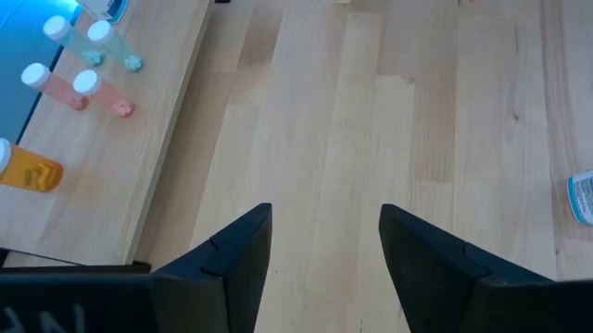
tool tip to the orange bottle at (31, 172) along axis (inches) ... 8.0
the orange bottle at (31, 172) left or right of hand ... left
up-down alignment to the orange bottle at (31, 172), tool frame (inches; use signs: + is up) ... -2.3
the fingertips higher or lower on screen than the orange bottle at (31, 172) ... lower
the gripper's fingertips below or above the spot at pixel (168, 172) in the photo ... below
